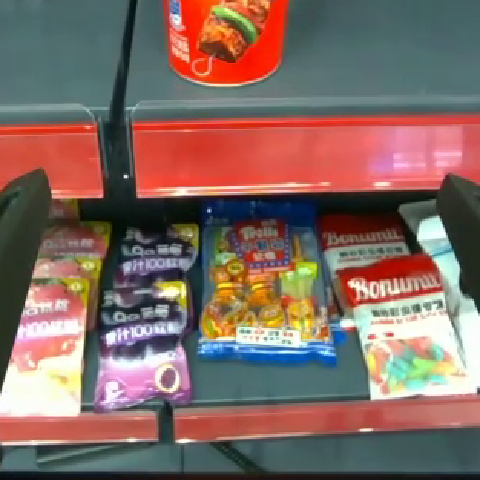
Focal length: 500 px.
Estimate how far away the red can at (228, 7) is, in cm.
22.1
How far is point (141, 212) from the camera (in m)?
0.674
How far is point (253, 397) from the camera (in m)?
0.509
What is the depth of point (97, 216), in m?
0.671
